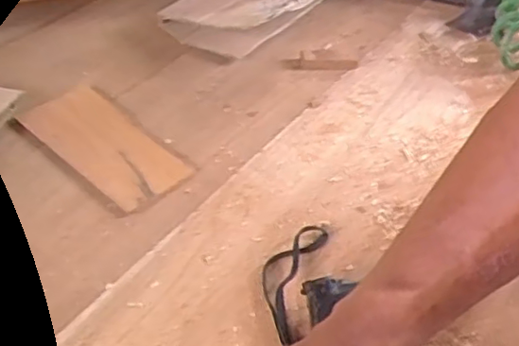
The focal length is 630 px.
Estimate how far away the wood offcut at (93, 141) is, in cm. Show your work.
Endpoints: (15, 116), (194, 171)
True size ≈ 17.5 cm
Apparent size = √((194 − 15)² + (171 − 116)²) = 187 px
Distance = focal length × true size ÷ apparent size = 630 × 17.5 ÷ 187 = 59.0 cm
